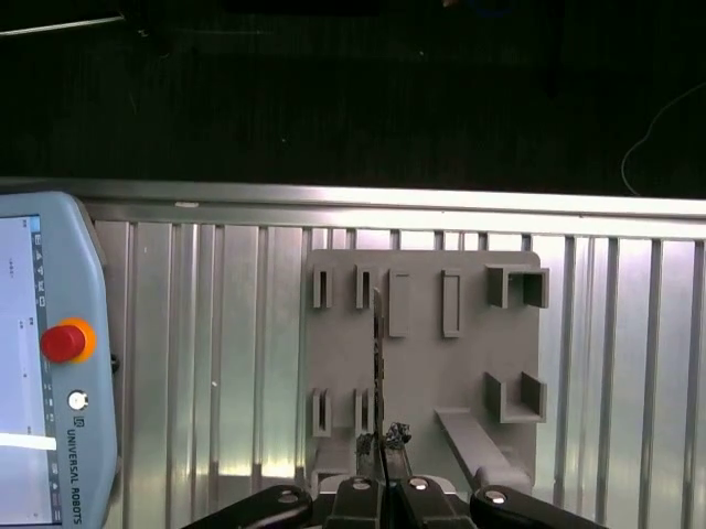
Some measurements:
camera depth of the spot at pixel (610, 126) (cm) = 116.5
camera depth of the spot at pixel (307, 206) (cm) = 39.6
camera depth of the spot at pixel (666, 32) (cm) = 116.1
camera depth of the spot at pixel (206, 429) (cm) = 39.8
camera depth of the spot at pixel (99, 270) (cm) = 35.6
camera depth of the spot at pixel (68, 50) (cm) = 115.9
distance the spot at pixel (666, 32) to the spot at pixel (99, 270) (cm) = 147.1
